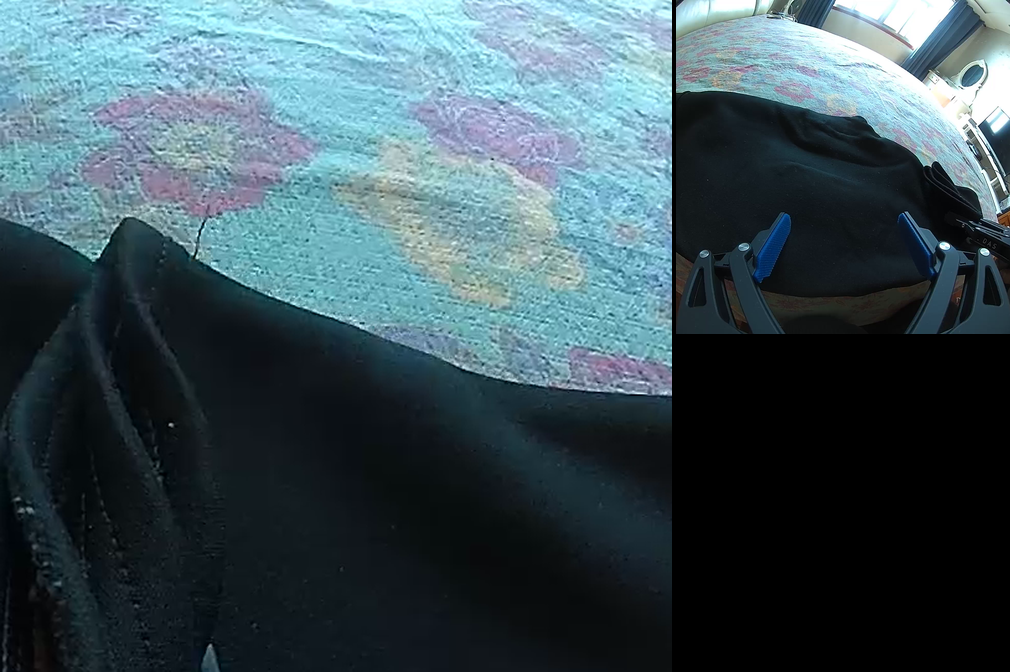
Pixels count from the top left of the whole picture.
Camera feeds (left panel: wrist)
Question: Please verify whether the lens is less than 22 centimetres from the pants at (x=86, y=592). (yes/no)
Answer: Yes

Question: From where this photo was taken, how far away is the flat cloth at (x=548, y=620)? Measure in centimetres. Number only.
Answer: 12.7

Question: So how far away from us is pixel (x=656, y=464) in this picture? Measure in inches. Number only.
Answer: 5.6

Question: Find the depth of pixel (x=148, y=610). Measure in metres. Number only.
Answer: 0.094

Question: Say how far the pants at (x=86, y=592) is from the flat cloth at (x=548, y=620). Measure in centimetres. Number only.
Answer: 8.3

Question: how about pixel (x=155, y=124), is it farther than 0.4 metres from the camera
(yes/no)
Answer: No

